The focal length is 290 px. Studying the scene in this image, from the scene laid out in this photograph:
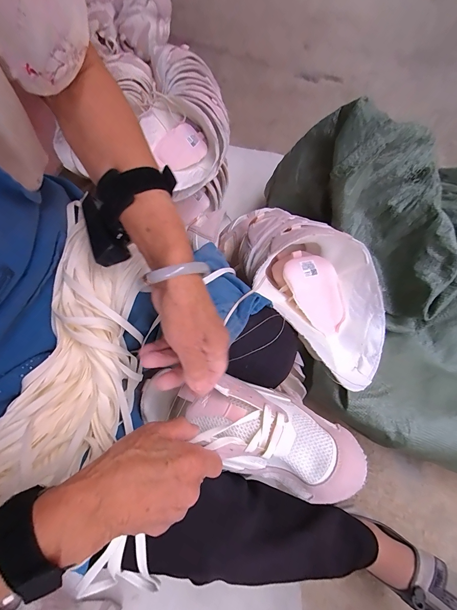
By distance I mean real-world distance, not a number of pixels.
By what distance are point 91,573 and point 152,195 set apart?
13.13 inches

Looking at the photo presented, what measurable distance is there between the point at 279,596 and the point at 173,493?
20.14 inches

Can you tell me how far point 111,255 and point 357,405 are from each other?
456 mm

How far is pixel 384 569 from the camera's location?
0.47 metres

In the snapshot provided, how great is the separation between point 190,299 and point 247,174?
0.88 meters

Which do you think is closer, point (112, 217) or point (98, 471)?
point (98, 471)

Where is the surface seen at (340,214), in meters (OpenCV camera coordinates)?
(0.210, -0.171, 0.547)

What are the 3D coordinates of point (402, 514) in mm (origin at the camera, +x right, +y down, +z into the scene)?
(359, 432, 597)

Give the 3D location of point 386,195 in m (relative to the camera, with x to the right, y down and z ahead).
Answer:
(0.304, -0.210, 0.560)

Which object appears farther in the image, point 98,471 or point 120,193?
point 120,193

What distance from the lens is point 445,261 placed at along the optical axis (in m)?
0.53

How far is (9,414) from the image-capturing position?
0.26 metres

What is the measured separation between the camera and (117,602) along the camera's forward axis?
493 mm

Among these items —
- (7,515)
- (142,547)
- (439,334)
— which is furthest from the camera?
(439,334)

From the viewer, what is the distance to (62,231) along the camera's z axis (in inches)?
12.98

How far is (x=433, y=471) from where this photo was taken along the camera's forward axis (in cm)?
63.9

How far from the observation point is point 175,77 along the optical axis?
671mm

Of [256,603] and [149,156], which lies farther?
[256,603]

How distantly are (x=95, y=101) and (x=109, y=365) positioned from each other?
0.24 m

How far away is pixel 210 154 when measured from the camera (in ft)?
2.27

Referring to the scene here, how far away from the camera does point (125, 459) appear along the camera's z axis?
0.22 m

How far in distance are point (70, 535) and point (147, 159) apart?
0.29 metres

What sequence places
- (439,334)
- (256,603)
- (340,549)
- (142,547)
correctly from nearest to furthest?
(142,547)
(340,549)
(256,603)
(439,334)
